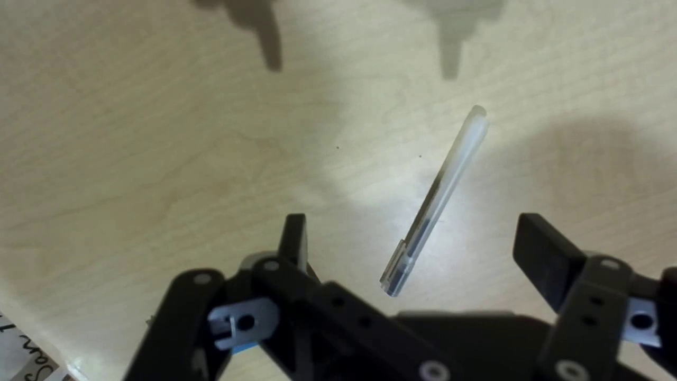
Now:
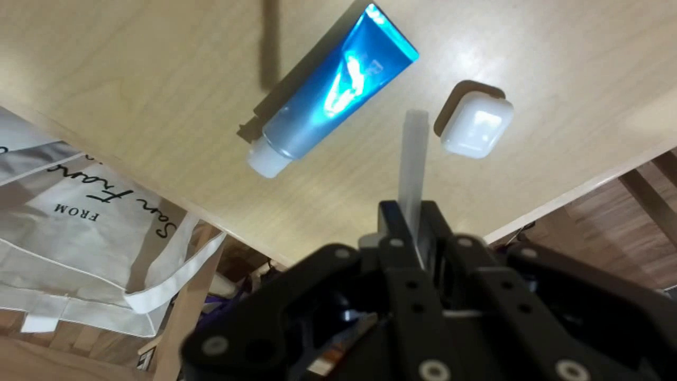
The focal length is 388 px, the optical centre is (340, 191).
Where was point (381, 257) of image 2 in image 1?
on the gripper
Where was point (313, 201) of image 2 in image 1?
out of view
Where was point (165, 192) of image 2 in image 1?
[50, 349]
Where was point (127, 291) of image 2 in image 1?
out of view
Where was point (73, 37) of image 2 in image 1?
[17, 205]
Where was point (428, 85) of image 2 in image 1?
hidden
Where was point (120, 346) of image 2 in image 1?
out of view
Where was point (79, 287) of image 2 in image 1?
out of view
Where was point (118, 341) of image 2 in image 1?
out of view
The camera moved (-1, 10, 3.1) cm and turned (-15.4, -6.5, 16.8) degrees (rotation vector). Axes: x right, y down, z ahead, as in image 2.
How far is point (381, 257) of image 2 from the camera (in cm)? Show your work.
In image 1: it moves with the camera, so can't triangulate
Depth by eye: about 12.0 cm
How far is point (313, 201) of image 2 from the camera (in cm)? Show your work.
In image 1: out of view, so can't triangulate
Depth by eye: about 37.6 cm
